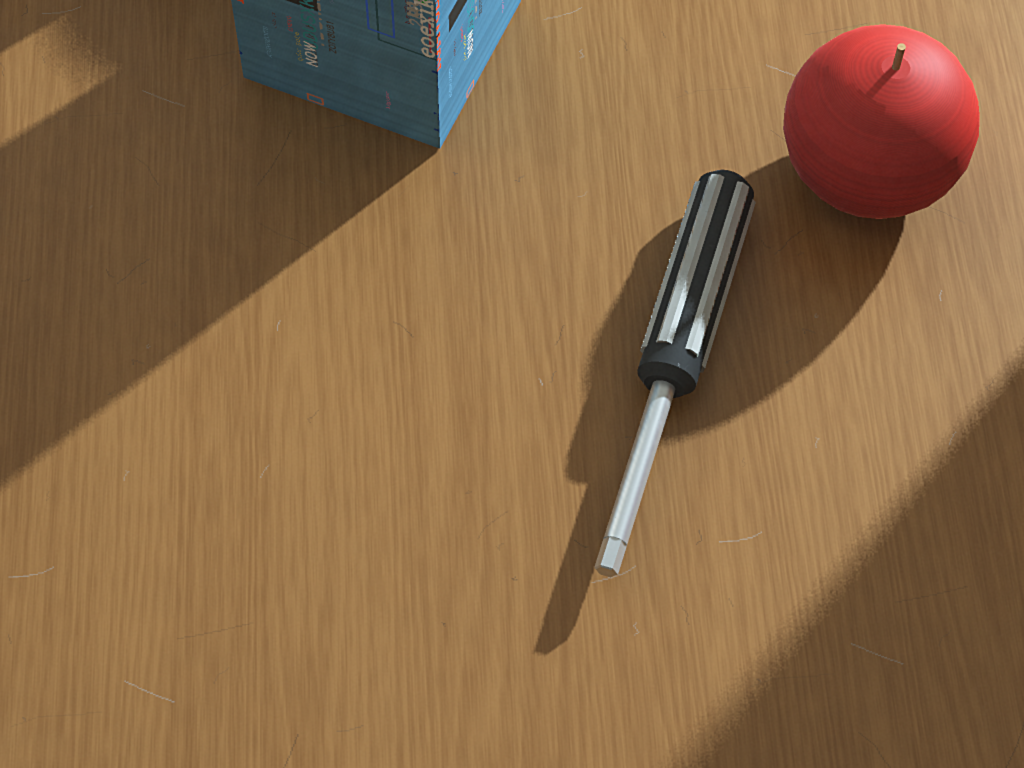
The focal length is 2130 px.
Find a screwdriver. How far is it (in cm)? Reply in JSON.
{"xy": [681, 331], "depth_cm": 64.6}
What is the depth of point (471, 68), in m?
0.70
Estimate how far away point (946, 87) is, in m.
0.65
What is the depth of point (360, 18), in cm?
65.8
